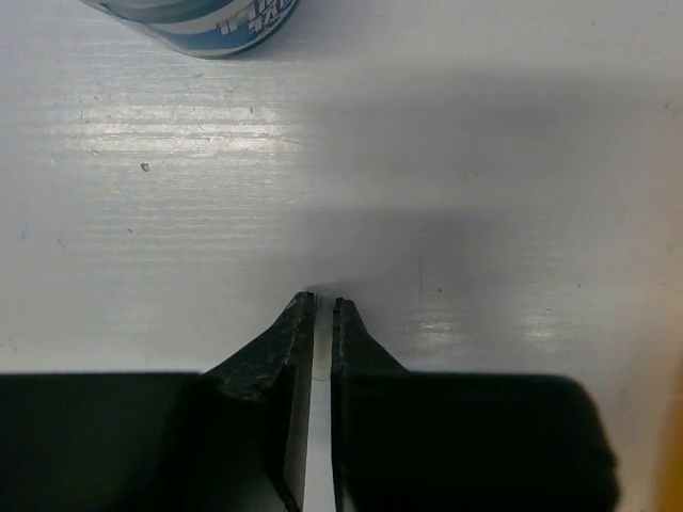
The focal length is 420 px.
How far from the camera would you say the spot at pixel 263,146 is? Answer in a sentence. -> I'd say 5.4 inches.
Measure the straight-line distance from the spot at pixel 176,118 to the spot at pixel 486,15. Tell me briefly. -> Around 4.1 inches, point to point.
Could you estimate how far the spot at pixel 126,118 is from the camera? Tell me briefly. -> Somewhere near 5.3 inches.
